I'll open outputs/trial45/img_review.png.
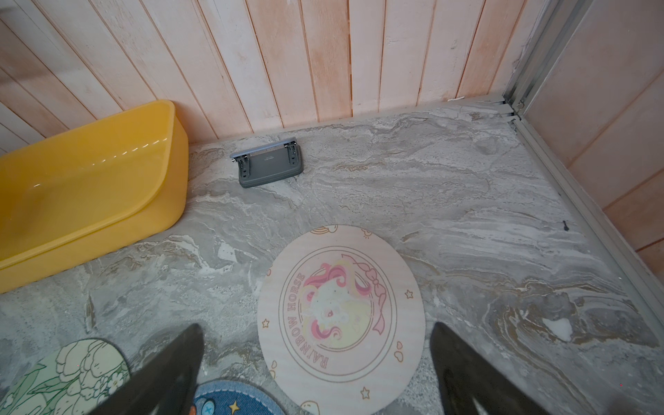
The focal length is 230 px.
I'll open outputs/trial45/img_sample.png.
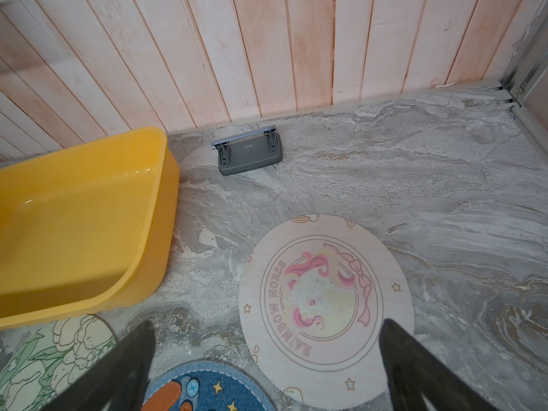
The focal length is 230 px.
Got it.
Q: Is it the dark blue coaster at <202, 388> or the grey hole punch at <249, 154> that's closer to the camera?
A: the dark blue coaster
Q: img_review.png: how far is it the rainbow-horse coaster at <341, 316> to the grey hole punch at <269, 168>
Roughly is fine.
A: 23 centimeters
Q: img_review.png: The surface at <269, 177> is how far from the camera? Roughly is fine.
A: 36 centimeters
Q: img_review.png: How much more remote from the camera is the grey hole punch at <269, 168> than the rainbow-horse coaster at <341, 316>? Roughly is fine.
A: 12 centimeters
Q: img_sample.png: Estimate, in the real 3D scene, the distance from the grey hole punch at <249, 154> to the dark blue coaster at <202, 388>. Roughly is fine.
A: 28 centimeters
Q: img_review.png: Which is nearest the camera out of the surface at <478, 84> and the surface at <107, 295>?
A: the surface at <107, 295>
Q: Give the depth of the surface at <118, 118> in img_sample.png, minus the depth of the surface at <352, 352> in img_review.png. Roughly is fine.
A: 24 centimeters
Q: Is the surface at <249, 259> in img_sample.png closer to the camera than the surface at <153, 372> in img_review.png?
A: nope
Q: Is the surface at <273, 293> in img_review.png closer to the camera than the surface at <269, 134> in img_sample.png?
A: yep
